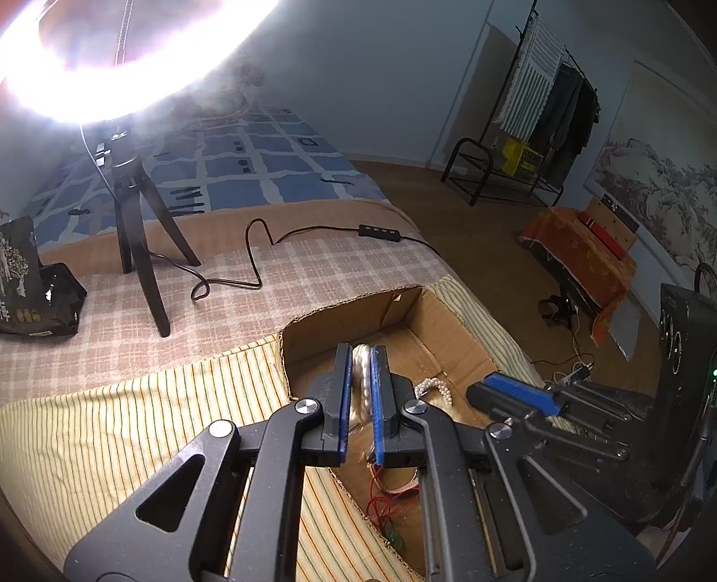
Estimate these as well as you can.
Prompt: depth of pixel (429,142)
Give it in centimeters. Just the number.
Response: 180.7

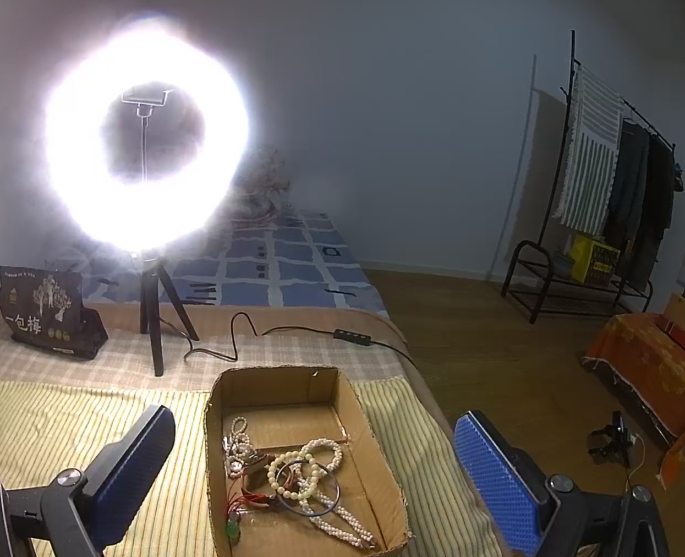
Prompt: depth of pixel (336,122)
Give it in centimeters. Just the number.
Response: 160.0

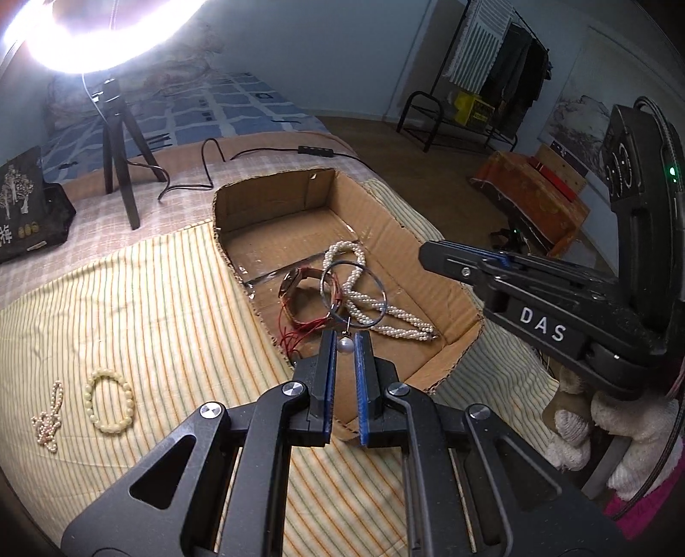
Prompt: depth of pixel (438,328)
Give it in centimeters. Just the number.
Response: 27.0

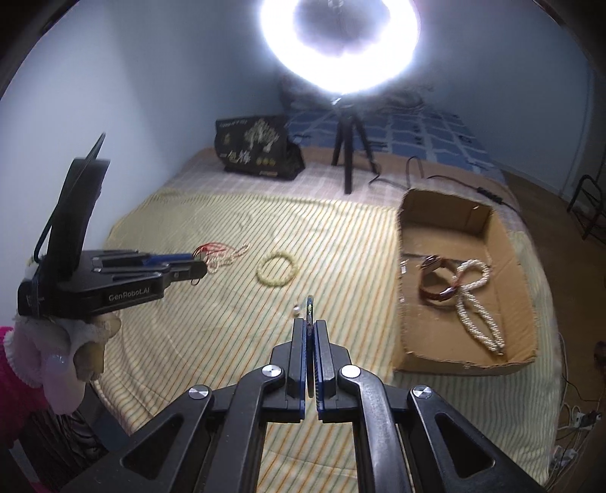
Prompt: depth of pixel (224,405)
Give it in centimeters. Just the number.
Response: 6.3

